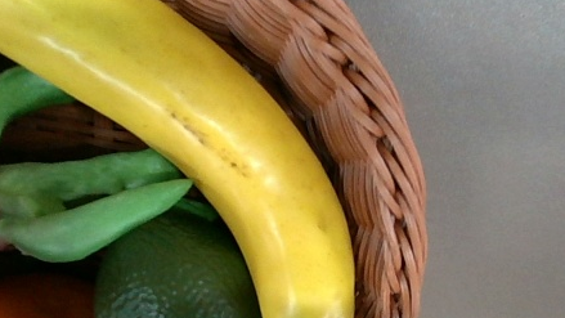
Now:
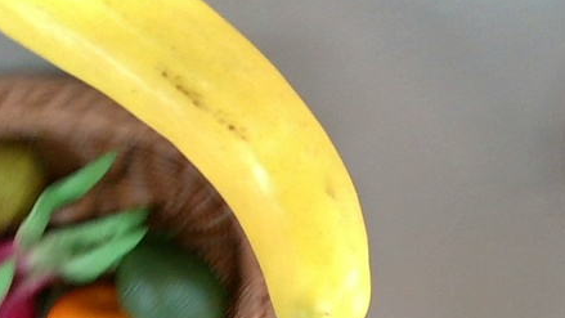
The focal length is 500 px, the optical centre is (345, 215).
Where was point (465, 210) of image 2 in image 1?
out of view
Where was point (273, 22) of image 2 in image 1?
out of view
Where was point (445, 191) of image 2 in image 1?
out of view
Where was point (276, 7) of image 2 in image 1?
out of view
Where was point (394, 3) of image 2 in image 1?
out of view
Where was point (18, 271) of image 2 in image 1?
out of view
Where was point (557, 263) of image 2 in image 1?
out of view
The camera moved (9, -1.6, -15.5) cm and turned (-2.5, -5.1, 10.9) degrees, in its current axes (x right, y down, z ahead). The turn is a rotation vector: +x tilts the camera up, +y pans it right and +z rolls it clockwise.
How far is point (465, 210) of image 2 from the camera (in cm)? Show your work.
In image 1: out of view, so can't triangulate
Estimated depth ≈ 38.7 cm
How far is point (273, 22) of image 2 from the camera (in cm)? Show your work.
In image 1: out of view, so can't triangulate
Estimated depth ≈ 32.5 cm
